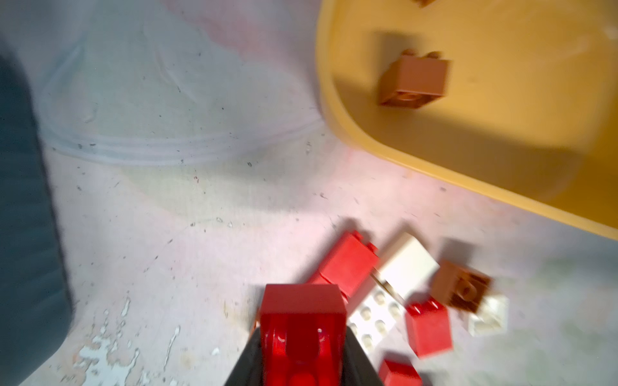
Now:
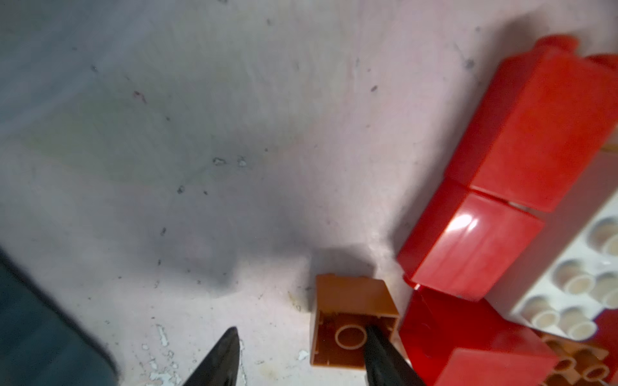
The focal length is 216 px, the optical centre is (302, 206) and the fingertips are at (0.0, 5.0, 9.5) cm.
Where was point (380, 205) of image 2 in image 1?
[287, 269]
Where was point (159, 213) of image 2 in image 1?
[173, 231]
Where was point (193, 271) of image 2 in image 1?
[174, 270]
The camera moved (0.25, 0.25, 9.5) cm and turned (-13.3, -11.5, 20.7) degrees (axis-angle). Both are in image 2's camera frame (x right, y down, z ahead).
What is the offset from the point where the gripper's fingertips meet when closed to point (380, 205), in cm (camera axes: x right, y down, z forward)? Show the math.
Same point in image 1: (287, 269)
Lens distortion: small
With the camera's turn undone = (287, 269) rotated by (13.3, 11.5, -20.7) degrees = (343, 212)
Parallax in x = 343 - 380 = -37 px
Pixels from centre = 343 - 302 = 41 px
Depth = (focal length · move right - pixels from centre · move ahead) / parallax = (216 · 0.25 - 41 · 9.5) / (-37) = (54 - 389.5) / (-37) = -335.5 / (-37) = 9.1 cm
Right of the camera = (x - centre x) · depth / focal length = (380 - 302) · 9.1 / 216 = 3.3 cm
Down from the camera = (y - centre y) · depth / focal length = (205 - 206) · 9.1 / 216 = 0.0 cm
Offset = (right, down, depth) - fingertips = (3.3, 0.0, 9.1) - (0.0, 5.0, 9.5) = (3.3, -5.0, -0.4) cm
If I closed now, would that point be between the fingertips? no
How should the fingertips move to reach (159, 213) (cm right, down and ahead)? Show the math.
Same point in image 1: (173, 231)
Lens distortion: small
With the camera's turn undone = (173, 231) rotated by (13.3, 11.5, -20.7) degrees = (234, 214)
Parallax in x = 234 - 159 = 75 px
Pixels from centre = 234 - 302 = -68 px
Depth = (focal length · move right - pixels from centre · move ahead) / parallax = (216 · 0.25 - (-68) · 9.5) / 75 = (54 - (-646)) / 75 = 700 / 75 = 9.3 cm
Right of the camera = (x - centre x) · depth / focal length = (159 - 302) · 9.3 / 216 = -6.2 cm
Down from the camera = (y - centre y) · depth / focal length = (213 - 206) · 9.3 / 216 = 0.3 cm
Offset = (right, down, depth) - fingertips = (-6.2, 0.3, 9.3) - (0.0, 5.0, 9.5) = (-6.2, -4.7, -0.2) cm
If I closed now, would that point be between the fingertips? no
